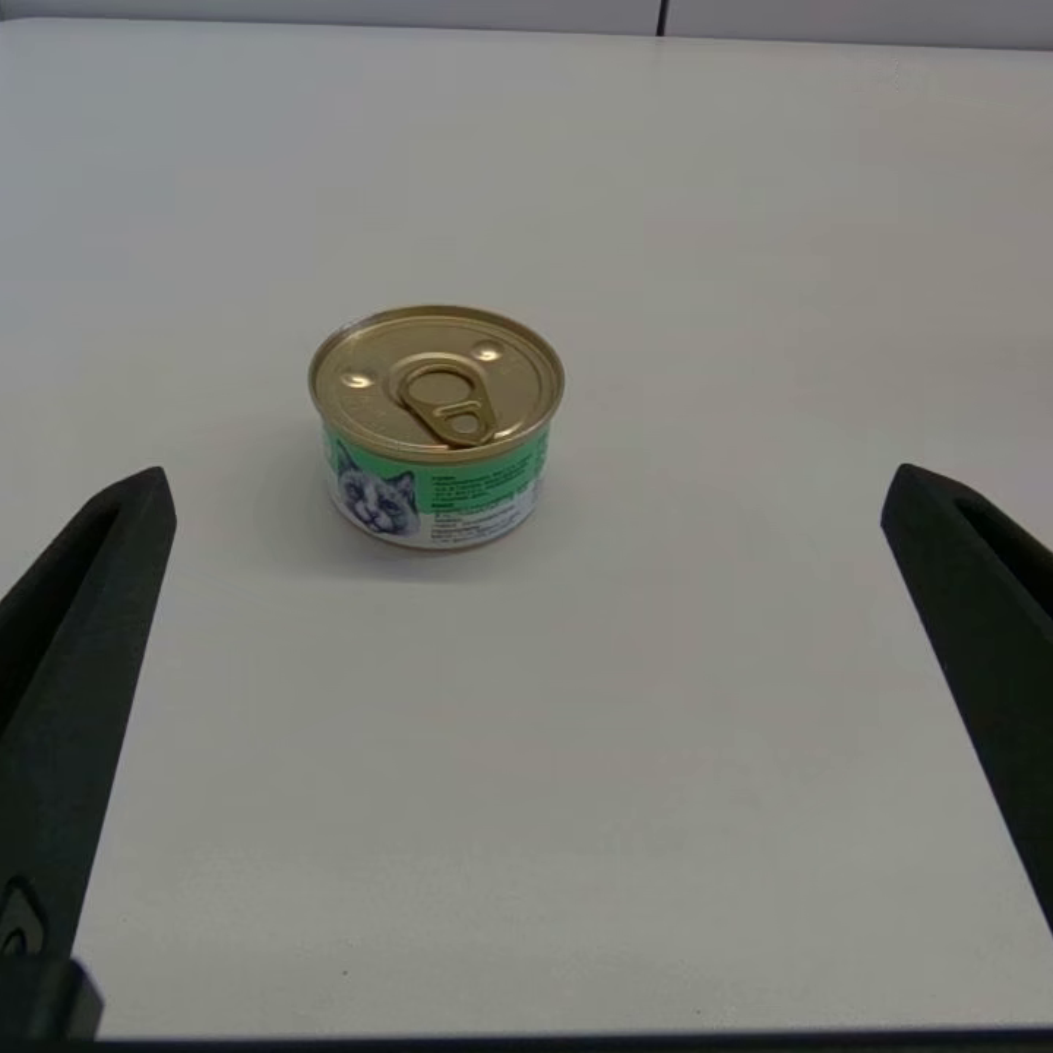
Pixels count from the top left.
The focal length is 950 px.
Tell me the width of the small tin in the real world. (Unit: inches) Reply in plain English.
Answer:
The estimated width of the small tin is 2 inches.
